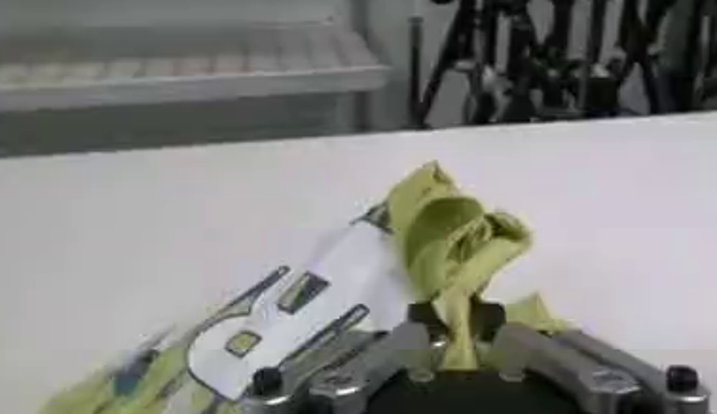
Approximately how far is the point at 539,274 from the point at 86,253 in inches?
12.16

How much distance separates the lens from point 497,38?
46.34 inches

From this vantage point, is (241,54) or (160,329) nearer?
(160,329)

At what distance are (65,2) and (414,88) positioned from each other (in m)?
0.755

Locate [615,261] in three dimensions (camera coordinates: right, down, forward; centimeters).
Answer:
(18.1, 3.8, 42.7)

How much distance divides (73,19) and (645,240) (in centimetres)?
121.8

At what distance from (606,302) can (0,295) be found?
375mm

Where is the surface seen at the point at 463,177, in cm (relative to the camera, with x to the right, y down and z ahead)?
(9.4, -2.6, 55.0)

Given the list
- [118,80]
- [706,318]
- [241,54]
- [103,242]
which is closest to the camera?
[706,318]

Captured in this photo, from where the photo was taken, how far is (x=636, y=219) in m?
0.478

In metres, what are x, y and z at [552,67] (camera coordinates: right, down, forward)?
(0.413, -0.295, 1.277)

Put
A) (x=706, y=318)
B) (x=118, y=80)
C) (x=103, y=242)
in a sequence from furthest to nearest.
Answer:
(x=118, y=80), (x=103, y=242), (x=706, y=318)

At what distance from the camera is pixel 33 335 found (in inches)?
14.81

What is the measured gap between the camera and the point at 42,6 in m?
1.269

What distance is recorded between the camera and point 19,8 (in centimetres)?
126.4

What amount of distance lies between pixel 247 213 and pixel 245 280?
92 millimetres

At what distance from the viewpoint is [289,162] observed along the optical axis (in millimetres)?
579

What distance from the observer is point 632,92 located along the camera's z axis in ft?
5.033

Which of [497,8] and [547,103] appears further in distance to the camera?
[547,103]

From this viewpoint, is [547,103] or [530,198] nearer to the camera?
[530,198]

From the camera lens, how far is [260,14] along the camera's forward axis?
4.406ft

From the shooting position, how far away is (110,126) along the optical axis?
4.485ft

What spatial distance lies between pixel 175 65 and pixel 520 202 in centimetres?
79.2
